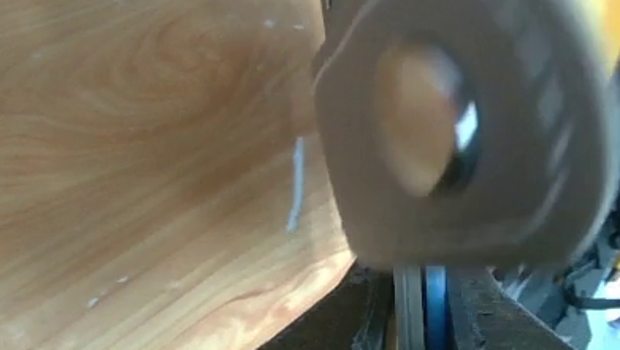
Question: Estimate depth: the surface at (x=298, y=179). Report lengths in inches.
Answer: It's 9.8 in away.

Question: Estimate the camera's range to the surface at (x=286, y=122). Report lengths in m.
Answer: 0.245 m.

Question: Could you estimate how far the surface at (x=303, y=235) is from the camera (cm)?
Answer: The depth is 25.2 cm.

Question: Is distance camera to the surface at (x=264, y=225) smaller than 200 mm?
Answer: No.

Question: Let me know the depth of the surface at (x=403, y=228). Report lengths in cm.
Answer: That's 8.9 cm.

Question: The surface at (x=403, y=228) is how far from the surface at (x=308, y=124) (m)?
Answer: Estimated: 0.167 m.

